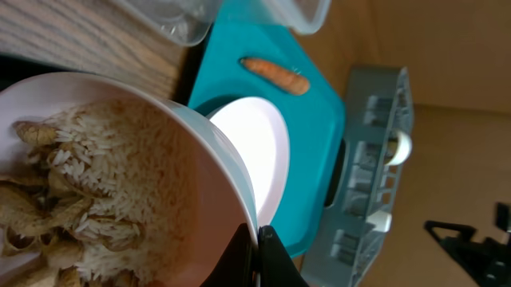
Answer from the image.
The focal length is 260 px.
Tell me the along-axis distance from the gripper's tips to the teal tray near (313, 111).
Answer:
13.6 inches.
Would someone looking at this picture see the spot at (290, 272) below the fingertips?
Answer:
Yes.
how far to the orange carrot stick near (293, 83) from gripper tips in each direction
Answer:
Right: 1.8 inches, up: 0.0 inches, forward: 9.5 inches.
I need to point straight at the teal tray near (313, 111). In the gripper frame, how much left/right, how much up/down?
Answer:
Right: 3.8 inches, down: 2.8 inches.
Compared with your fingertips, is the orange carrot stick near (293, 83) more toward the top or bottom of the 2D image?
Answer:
Top.
